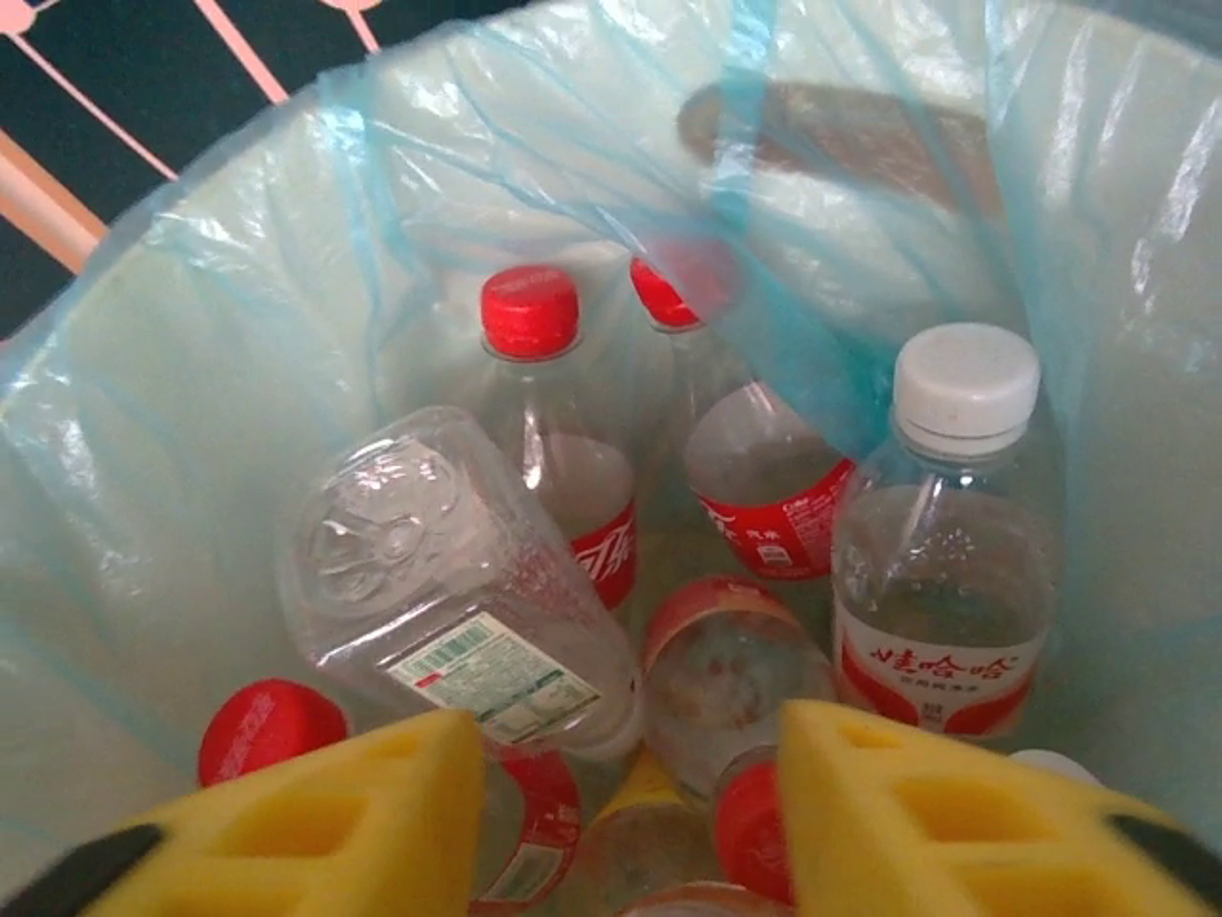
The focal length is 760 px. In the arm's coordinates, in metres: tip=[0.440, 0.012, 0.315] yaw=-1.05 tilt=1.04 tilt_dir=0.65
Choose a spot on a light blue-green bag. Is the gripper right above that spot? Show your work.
Light blue-green bag: at (905, 167)
Where the gripper would land: (714, 829)
Gap right in the picture: about 0.066 m
Gap up in the picture: about 0.139 m
Picture right, in the arm's axes = (cos(yaw), sin(yaw)) = (cos(-1.05), sin(-1.05)) = (0.498, -0.867)
Picture up, in the arm's axes = (-sin(yaw), cos(yaw)) = (0.867, 0.498)
Move = gap right * picture right + gap up * picture up = 0.066 * (0.498, -0.867) + 0.139 * (0.867, 0.498) = (0.153, 0.012) m
Goal = tip + move = (0.440, 0.012) + (0.153, 0.012) = (0.593, 0.024) m
Distance to move = sqrt(0.153^2 + 0.012^2) = 0.153 m
Lined up (within 0.02 m)? 0.153 >= 0.02, so no
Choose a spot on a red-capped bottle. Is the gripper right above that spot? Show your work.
Red-capped bottle: at (537, 411)
Where the gripper would land: (714, 829)
Gap right in the picture: about -0.046 m
Gap up in the picture: about 0.124 m
Picture right, in the arm's axes = (cos(yaw), sin(yaw)) = (cos(-1.05), sin(-1.05)) = (0.498, -0.867)
Picture up, in the arm's axes = (-sin(yaw), cos(yaw)) = (0.867, 0.498)
Move = gap right * picture right + gap up * picture up = -0.046 * (0.498, -0.867) + 0.124 * (0.867, 0.498) = (0.085, 0.102) m
Goal = tip + move = (0.440, 0.012) + (0.085, 0.102) = (0.525, 0.114) m
Distance to move = sqrt(0.085^2 + 0.102^2) = 0.133 m
Lined up (within 0.02 m)? 0.133 >= 0.02, so no
